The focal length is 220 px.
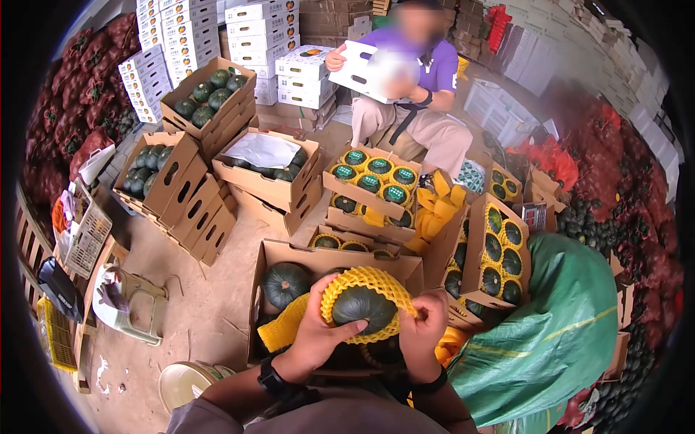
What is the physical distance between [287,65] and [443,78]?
2.438 ft

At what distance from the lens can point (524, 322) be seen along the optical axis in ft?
1.33

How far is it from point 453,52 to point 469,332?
3.437 ft

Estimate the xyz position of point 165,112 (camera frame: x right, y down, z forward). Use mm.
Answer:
(-710, -377, 540)

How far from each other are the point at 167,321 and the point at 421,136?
55.04 inches

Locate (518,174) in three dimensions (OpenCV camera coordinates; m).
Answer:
(1.192, -0.281, 1.280)

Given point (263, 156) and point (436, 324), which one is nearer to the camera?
point (436, 324)

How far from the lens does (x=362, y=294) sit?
27.3 centimetres

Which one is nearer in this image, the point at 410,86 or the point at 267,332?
the point at 267,332

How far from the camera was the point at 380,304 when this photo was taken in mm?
273

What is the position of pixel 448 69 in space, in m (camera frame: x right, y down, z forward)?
(0.369, -0.565, 0.684)

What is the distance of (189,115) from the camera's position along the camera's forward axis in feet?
1.84

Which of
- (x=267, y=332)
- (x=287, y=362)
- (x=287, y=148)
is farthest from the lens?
(x=287, y=148)

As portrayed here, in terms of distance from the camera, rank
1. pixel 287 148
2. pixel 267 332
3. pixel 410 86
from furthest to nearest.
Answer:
pixel 287 148 > pixel 410 86 > pixel 267 332

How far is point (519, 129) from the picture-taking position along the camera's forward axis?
1316 millimetres

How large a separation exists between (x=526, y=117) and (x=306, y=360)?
2328 millimetres

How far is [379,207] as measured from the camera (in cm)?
83.0

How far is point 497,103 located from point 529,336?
1753mm

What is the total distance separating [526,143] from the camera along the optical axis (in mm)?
1520

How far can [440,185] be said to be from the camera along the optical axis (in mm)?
1114

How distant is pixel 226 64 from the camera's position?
26.47 inches

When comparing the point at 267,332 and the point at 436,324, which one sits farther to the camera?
the point at 267,332

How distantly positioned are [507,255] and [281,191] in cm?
76.9
